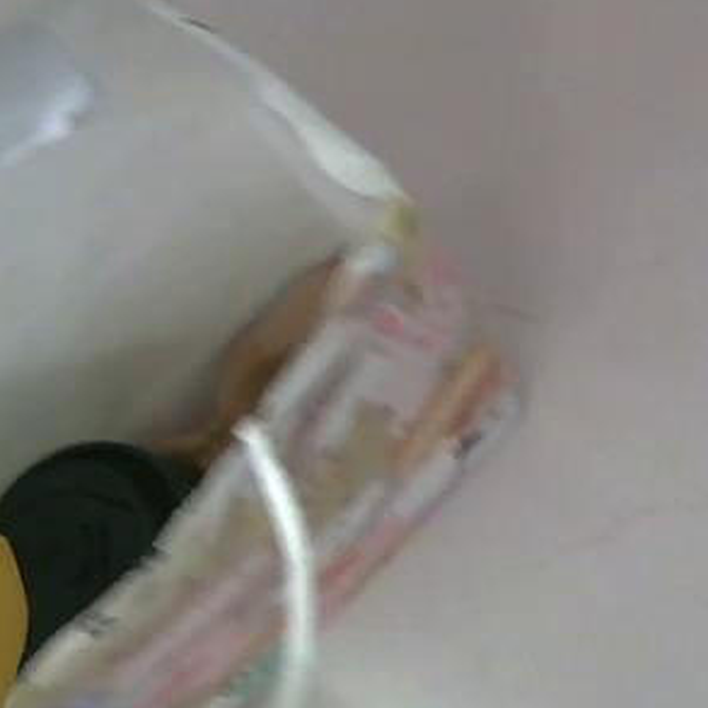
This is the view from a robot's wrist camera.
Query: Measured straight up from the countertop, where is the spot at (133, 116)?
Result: 0.207m.
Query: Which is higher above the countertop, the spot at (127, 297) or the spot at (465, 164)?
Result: The spot at (127, 297).
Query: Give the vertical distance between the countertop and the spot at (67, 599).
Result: 0.124m.
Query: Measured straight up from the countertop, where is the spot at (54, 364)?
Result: 0.118m.
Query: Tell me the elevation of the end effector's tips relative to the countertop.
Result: 0.351m.
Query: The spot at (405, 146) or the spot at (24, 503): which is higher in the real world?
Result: The spot at (24, 503).
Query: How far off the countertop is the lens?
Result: 0.450m.
